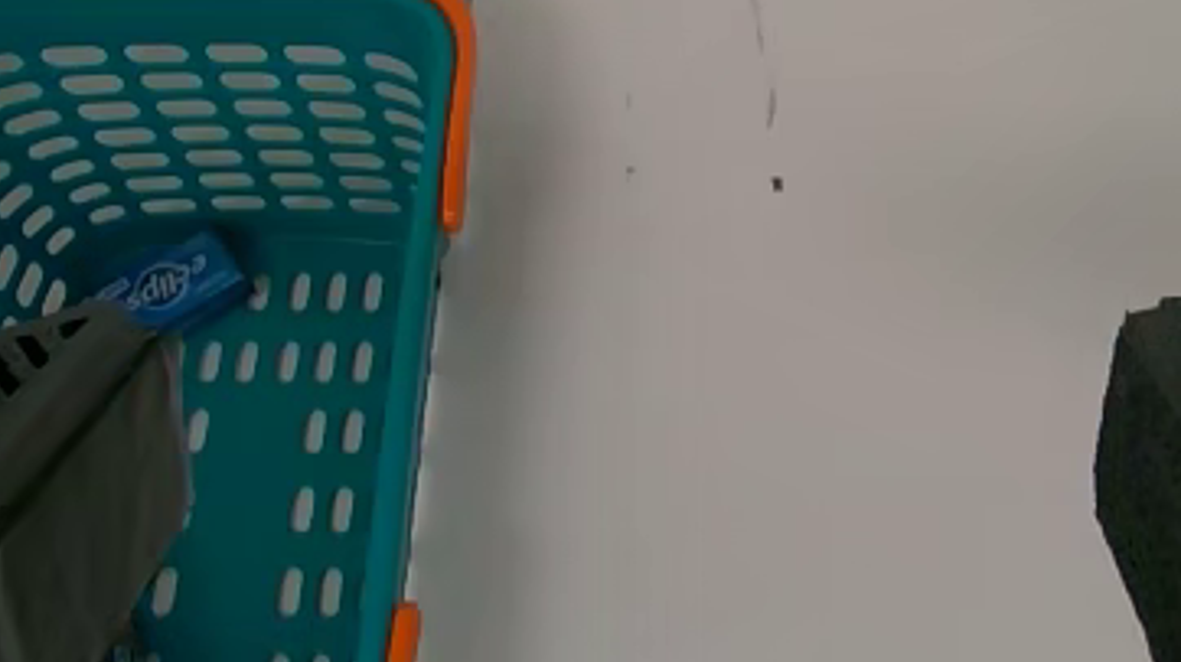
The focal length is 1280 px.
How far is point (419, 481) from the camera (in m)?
0.448
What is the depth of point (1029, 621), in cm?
42.8
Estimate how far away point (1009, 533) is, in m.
0.441
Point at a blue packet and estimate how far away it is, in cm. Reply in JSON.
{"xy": [177, 285], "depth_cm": 60.7}
